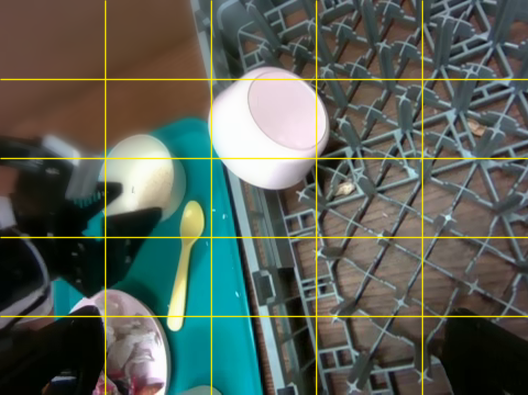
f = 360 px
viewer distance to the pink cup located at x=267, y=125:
306 mm
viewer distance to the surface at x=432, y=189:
350 mm
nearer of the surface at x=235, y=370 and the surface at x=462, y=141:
the surface at x=462, y=141
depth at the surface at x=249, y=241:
315 mm
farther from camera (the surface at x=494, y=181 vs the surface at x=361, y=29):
the surface at x=361, y=29
